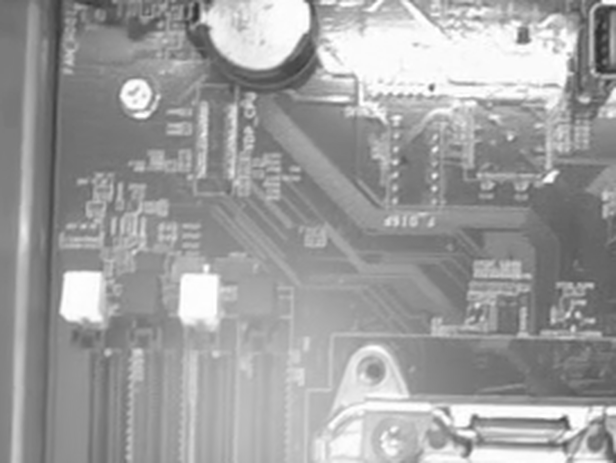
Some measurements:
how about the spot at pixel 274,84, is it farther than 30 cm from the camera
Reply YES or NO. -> NO.
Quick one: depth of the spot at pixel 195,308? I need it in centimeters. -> 15.8 cm.
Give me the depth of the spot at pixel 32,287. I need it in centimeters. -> 17.6 cm.
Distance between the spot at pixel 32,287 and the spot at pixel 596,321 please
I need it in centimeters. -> 10.7 cm.
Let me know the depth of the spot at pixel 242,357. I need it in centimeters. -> 17.0 cm.
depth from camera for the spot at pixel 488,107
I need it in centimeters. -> 17.5 cm.
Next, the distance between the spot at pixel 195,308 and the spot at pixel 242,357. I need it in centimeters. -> 1.8 cm.
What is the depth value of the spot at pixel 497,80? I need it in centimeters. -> 17.5 cm.
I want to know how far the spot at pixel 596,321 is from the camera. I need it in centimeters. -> 16.6 cm.
